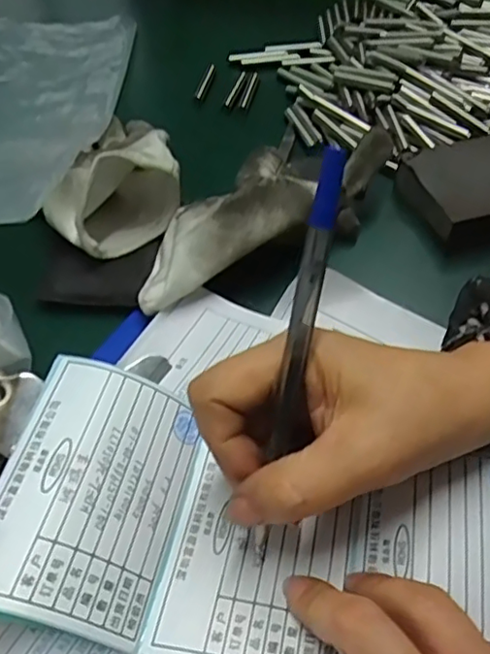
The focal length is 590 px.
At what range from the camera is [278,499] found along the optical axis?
0.188 metres

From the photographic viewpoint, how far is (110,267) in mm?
343

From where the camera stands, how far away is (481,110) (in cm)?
41.6

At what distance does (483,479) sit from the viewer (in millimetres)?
236

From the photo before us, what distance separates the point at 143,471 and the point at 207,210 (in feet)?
0.446

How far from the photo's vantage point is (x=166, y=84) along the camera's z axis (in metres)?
0.467

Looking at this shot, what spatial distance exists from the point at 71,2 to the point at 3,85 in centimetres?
82.4

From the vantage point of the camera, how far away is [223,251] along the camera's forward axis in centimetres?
30.2

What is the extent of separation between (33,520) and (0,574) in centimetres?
2.0

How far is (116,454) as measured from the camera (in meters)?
0.234

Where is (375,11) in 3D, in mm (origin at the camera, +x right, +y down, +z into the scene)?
(117, -279, 526)

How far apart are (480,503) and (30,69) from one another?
0.456m

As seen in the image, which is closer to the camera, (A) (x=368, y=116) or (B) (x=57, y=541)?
(B) (x=57, y=541)

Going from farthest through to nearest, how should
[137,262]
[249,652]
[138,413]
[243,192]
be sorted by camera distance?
1. [137,262]
2. [243,192]
3. [138,413]
4. [249,652]

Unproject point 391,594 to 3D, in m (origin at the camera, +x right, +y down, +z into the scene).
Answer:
(0.048, 0.088, 0.190)

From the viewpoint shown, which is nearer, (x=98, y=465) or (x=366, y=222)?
(x=98, y=465)

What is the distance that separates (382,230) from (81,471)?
0.229 m

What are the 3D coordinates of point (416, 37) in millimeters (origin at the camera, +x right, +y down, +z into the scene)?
(131, -221, 450)

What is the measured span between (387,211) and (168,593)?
0.263 metres

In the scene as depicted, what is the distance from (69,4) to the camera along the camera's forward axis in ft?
3.870

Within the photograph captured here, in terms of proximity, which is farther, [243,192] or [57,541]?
[243,192]

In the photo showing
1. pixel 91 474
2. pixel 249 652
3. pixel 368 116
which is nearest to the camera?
pixel 249 652

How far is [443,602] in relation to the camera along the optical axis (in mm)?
182
